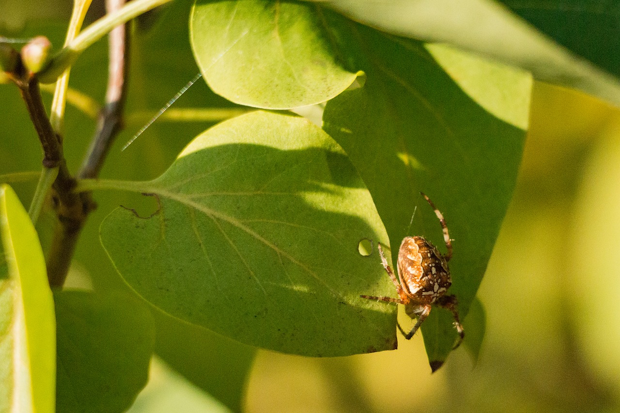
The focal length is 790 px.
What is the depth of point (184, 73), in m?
0.205
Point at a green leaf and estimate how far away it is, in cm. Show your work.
Position in the image: (432, 150)
Endpoints: (400, 38), (444, 358)
Size in pixels = sqrt((444 - 400)**2 + (358 - 38)**2) = 323 px
True size ~ 6.1 cm
Distance = focal length * true size / size in pixels = 790 * 6.1 / 323 = 14.9 cm
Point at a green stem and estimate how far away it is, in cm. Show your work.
Position in the image: (113, 185)
Endpoints: (76, 185), (153, 187)
Size in pixels = sqrt((153 - 76)**2 + (187 - 185)**2) = 77 px
True size ~ 1.3 cm
Distance = focal length * true size / size in pixels = 790 * 1.3 / 77 = 13.3 cm
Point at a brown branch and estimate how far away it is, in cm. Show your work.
Position in the image: (60, 186)
Endpoints: (30, 72), (62, 284)
Size in pixels = sqrt((62 - 30)**2 + (284 - 72)**2) = 214 px
True size ~ 3.9 cm
Distance = focal length * true size / size in pixels = 790 * 3.9 / 214 = 14.4 cm
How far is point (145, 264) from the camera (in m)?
0.126
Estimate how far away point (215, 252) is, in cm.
12.7
